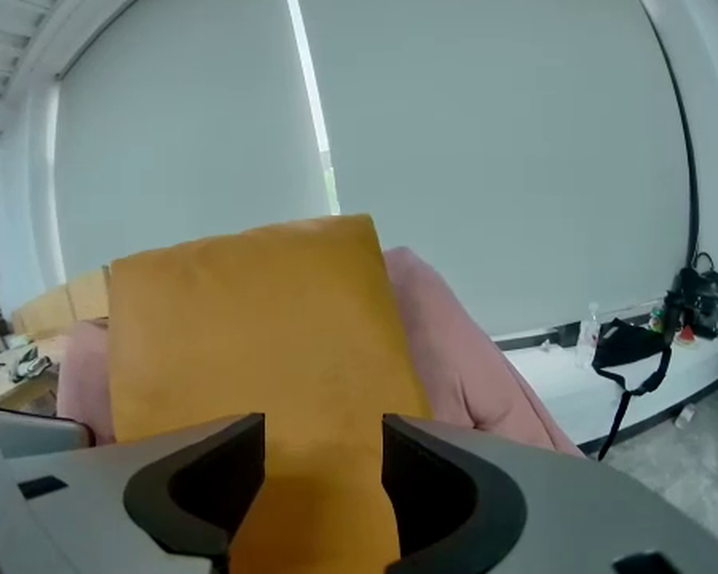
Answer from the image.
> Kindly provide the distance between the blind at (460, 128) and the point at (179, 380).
The blind at (460, 128) and the point at (179, 380) are 86 centimeters apart.
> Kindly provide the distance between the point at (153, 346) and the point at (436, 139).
The point at (153, 346) and the point at (436, 139) are 81 centimeters apart.
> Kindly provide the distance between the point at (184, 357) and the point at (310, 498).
The point at (184, 357) and the point at (310, 498) are 17 centimeters apart.
